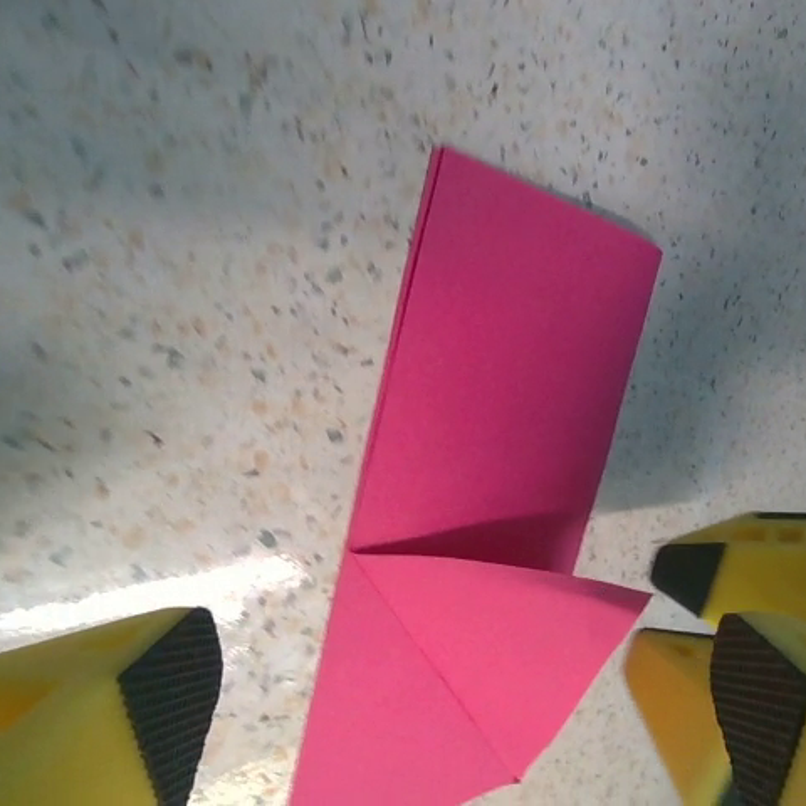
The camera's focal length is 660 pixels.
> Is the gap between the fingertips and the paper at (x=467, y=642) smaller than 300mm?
Yes
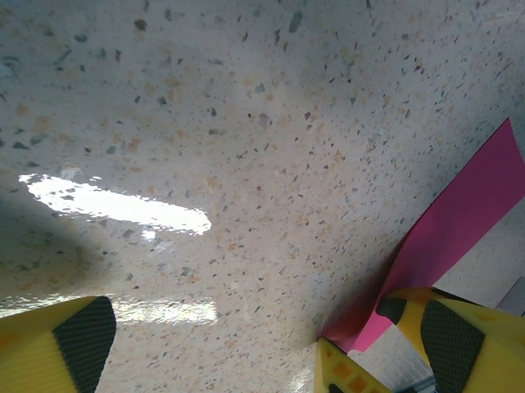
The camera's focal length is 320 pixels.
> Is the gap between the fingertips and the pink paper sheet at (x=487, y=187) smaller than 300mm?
Yes
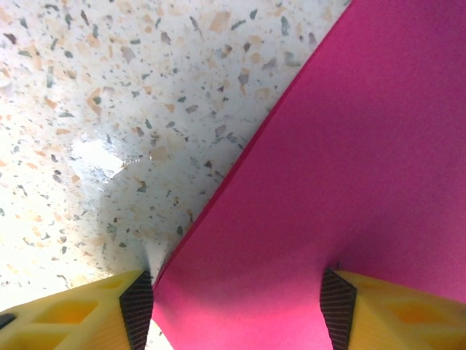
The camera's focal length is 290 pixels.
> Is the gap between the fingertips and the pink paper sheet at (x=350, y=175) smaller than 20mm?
No
